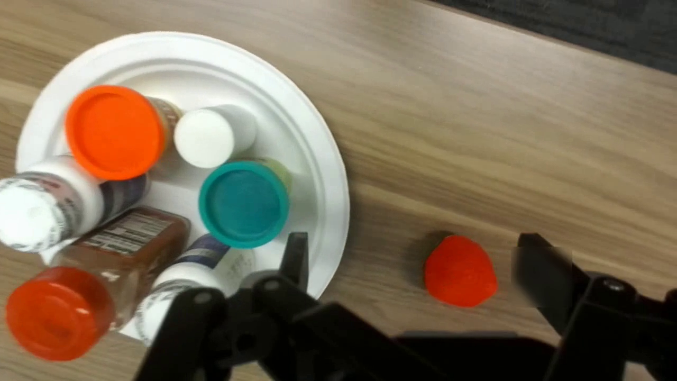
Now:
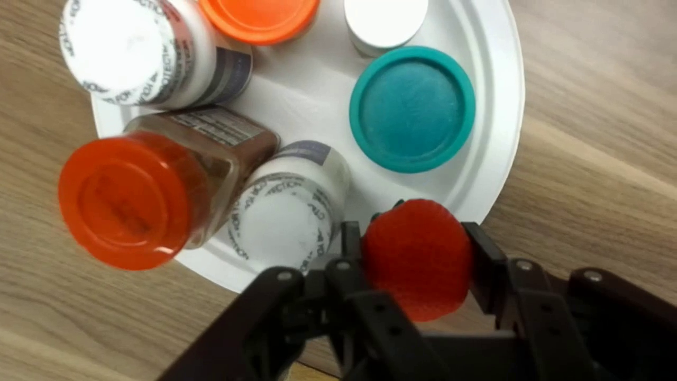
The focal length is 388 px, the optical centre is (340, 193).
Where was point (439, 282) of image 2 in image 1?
hidden
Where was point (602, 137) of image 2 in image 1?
[415, 190]
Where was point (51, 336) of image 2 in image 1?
out of view
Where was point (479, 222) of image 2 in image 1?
[329, 267]
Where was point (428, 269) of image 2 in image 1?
hidden
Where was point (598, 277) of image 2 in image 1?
on the gripper
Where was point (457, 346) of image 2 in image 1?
on the gripper
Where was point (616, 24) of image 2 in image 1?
[405, 109]
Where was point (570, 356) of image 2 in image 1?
on the gripper
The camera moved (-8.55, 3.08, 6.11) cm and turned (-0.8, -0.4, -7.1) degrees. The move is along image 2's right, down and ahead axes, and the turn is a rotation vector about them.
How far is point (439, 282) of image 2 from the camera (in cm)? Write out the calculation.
Same point in image 1: hidden, so can't triangulate
Depth by eye ≈ 13.8 cm
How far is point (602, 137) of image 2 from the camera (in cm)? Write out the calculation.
Same point in image 1: (415, 190)
Lens distortion: small
Corrected for the turn = (415, 190) rotated by (0.8, 0.4, 7.1) degrees = (418, 194)
Shift in x = 418 − 602 = -184 px
Pixels from centre = 418 − 340 = 78 px
Depth = (focal length × move right − pixels from centre × move ahead) ÷ shift = (388 × (-8.55) − 78 × 6.11) ÷ (-184) = (-3317.4 − 476.58) ÷ (-184) = -3793.98 ÷ (-184) = 20.6 cm
